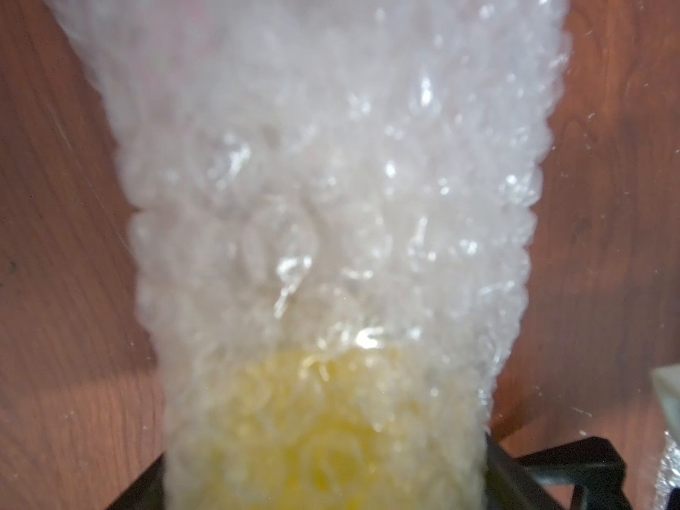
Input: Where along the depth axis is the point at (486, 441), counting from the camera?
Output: ~0.080 meters
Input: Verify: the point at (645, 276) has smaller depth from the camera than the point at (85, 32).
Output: Nope
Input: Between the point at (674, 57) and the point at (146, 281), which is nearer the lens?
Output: The point at (146, 281)
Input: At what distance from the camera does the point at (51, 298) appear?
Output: ~0.102 meters
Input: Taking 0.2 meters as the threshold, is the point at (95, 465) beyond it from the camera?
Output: Nope
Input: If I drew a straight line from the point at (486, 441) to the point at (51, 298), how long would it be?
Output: ~0.153 meters
